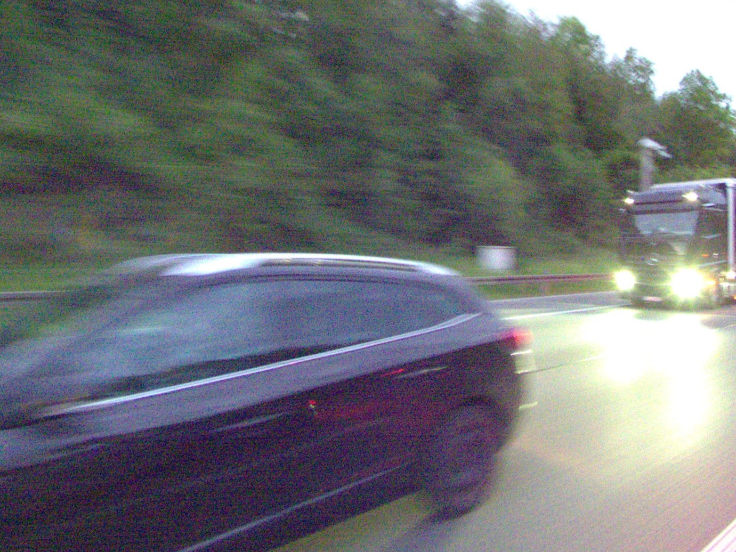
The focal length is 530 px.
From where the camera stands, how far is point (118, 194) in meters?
21.8

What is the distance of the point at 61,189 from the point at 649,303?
2339 centimetres

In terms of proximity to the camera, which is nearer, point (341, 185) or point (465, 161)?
point (341, 185)

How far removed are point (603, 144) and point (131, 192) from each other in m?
51.6

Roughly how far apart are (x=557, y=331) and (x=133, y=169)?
19066 millimetres

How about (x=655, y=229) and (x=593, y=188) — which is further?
(x=593, y=188)

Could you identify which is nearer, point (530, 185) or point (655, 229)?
point (655, 229)

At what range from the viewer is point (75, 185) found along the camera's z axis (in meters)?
21.0

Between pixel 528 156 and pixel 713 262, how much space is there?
31.5 meters

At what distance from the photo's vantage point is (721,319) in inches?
479

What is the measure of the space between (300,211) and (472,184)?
35.0ft

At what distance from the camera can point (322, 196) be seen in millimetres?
28485

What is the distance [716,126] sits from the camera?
63.9 m

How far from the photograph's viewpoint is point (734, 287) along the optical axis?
1599 centimetres

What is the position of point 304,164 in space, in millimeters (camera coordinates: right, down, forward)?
(-2827, -4816, 23920)

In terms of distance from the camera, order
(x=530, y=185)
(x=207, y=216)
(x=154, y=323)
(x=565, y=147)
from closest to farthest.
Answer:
(x=154, y=323)
(x=207, y=216)
(x=530, y=185)
(x=565, y=147)

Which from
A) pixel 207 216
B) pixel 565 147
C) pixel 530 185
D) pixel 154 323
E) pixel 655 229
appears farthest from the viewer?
pixel 565 147

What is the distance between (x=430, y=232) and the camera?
3050cm

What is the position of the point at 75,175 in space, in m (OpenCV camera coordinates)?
(-11.13, -3.71, 20.94)

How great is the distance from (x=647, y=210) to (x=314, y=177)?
15837 millimetres

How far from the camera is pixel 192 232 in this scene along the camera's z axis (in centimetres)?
2047

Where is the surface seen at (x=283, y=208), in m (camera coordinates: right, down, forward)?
(-3.83, -3.01, 24.55)

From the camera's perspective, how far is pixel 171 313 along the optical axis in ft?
11.2
